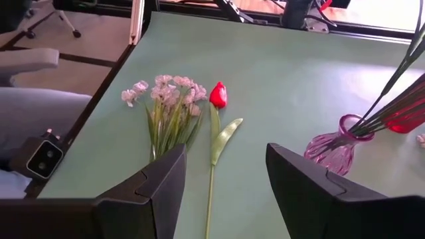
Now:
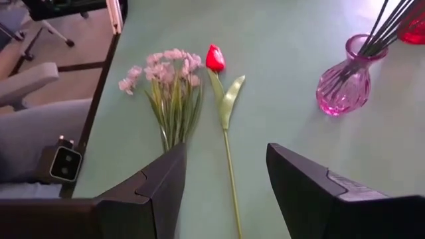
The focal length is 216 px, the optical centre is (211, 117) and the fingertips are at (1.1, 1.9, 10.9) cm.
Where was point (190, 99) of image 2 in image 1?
[187, 127]
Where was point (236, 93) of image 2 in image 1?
[231, 134]
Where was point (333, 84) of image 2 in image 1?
[321, 150]
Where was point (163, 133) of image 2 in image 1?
[152, 153]
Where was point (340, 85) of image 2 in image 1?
[328, 152]
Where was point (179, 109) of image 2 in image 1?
[174, 134]
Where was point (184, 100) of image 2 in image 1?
[181, 127]
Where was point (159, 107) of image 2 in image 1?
[155, 126]
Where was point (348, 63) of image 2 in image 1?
[338, 136]
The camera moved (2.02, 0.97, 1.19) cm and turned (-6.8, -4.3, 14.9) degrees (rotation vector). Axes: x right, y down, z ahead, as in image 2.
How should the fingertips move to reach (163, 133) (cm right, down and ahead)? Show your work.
Match in image 1: (152, 153)
Lens distortion: small
Without the rotation = (152, 153) rotated by (6.8, 4.3, -14.9) degrees = (177, 138)
Disparity in x = 177 - 163 = 14 px
Pixels from centre = 177 - 211 = -34 px
Depth = (focal length * move right - pixels from centre * move ahead) / disparity = (216 * 2.02 - (-34) * 1.19) / 14 = (436.32 - (-40.46)) / 14 = 476.78 / 14 = 34.1 cm
Right of the camera = (x - centre x) * depth / focal length = (163 - 211) * 34.1 / 216 = -7.6 cm
Down from the camera = (y - centre y) * depth / focal length = (133 - 117) * 34.1 / 216 = 2.5 cm
From the fingertips = (right, down, depth) - fingertips = (-7.6, 2.5, 34.1) - (1.1, 1.9, 10.9) = (-8.7, 0.6, 23.2) cm
Is that point where the fingertips would close? no
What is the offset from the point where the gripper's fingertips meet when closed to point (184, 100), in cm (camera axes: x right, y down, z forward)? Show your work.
Match in image 1: (181, 127)
Lens distortion: small
Without the rotation = (181, 127) rotated by (6.8, 4.3, -14.9) degrees = (197, 107)
Disparity in x = 197 - 184 = 13 px
Pixels from centre = 197 - 211 = -14 px
Depth = (focal length * move right - pixels from centre * move ahead) / disparity = (216 * 2.02 - (-14) * 1.19) / 13 = (436.32 - (-16.66)) / 13 = 452.98 / 13 = 34.8 cm
Right of the camera ~ -4.2 cm
Down from the camera ~ -2.8 cm
From the fingertips = (right, down, depth) - fingertips = (-4.2, -2.8, 34.8) - (1.1, 1.9, 10.9) = (-5.3, -4.7, 23.9) cm
Is that point where the fingertips would close? no
